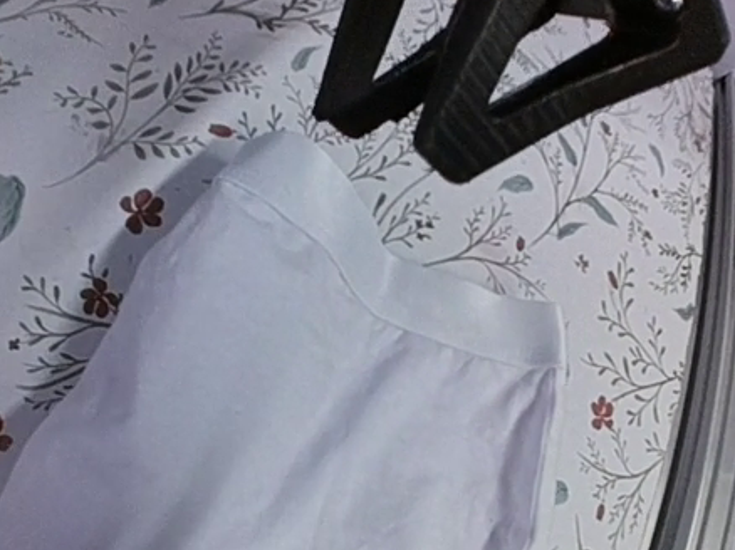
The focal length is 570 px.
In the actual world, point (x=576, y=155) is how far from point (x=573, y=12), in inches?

Looks like 7.4 inches.

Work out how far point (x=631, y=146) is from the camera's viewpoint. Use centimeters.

36.5 centimeters.

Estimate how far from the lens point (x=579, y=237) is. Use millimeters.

Close to 298 millimeters.

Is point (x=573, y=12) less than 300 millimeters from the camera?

yes

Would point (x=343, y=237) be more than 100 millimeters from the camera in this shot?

yes

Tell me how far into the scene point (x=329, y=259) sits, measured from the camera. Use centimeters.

It's about 19.5 centimeters away.

